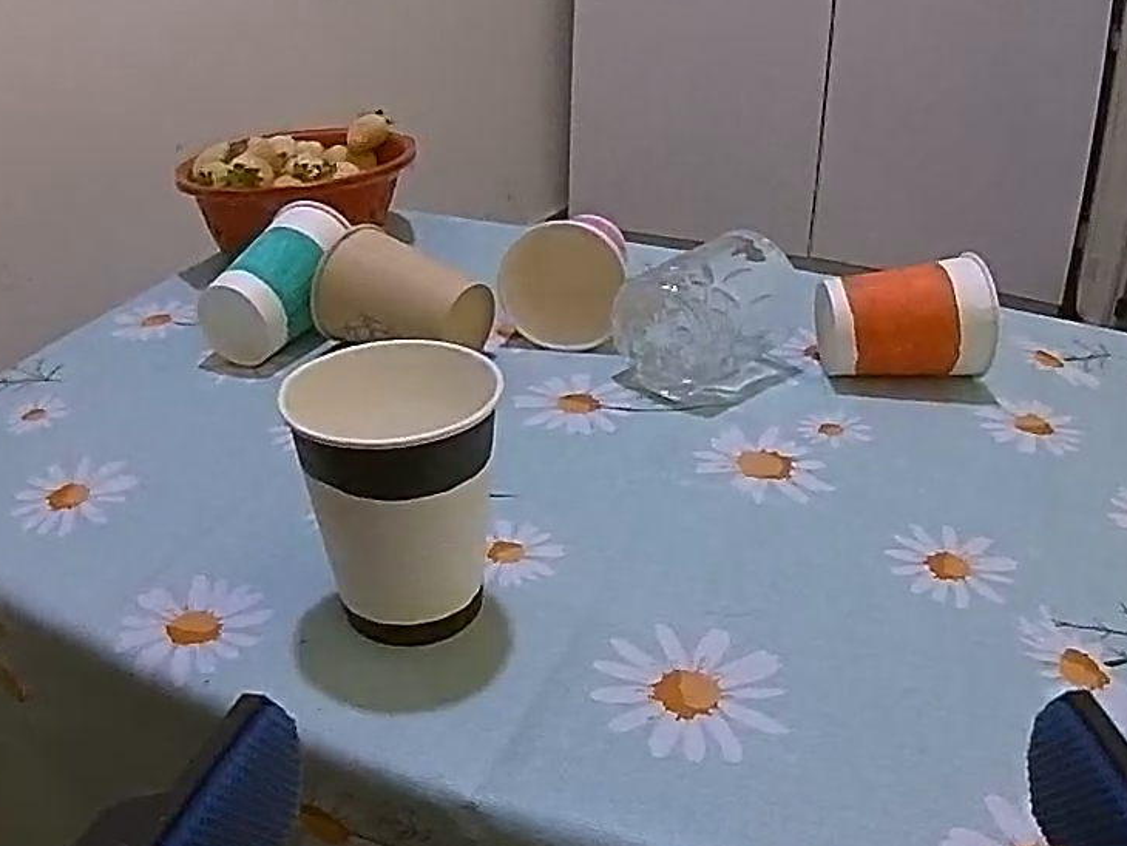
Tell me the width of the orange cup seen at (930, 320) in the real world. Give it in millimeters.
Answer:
Roughly 59 mm.
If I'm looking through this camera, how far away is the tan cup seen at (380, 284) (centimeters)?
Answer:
It's about 49.1 cm away.
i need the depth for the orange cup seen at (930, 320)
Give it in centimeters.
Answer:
Its depth is about 49.2 cm.
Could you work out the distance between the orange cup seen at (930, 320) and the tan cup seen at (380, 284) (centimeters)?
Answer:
Estimated: 29.6 cm.
